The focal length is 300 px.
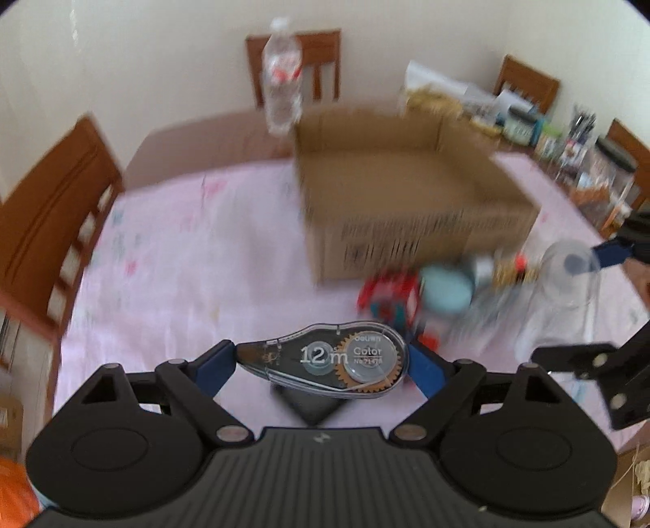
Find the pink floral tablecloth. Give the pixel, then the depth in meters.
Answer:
[195,263], 0.308 meters

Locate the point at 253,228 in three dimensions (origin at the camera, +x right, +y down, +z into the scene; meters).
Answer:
(-0.078, -0.052, 0.344)

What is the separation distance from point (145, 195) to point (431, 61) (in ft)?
4.642

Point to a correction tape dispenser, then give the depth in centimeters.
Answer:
[325,363], 13.7 centimeters

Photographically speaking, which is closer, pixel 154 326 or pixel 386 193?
pixel 154 326

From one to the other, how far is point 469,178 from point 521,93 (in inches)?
49.74

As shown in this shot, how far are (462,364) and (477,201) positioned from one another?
330 millimetres

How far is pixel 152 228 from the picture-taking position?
0.350 meters

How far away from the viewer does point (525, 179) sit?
1.420ft

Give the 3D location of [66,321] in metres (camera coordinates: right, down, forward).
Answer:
(-0.298, 0.058, 0.257)

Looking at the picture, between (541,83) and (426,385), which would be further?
(541,83)

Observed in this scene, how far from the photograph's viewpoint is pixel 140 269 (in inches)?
12.00

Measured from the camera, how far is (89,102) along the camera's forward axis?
0.896 m

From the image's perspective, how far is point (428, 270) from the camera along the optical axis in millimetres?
277

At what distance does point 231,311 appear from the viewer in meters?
0.269

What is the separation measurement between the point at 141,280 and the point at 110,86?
1244 mm

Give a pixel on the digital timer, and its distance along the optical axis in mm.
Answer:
(311, 407), 211 mm

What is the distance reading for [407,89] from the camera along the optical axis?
21.48 inches

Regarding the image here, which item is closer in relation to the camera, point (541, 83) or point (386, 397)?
point (386, 397)

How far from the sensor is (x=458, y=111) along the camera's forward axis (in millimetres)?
527
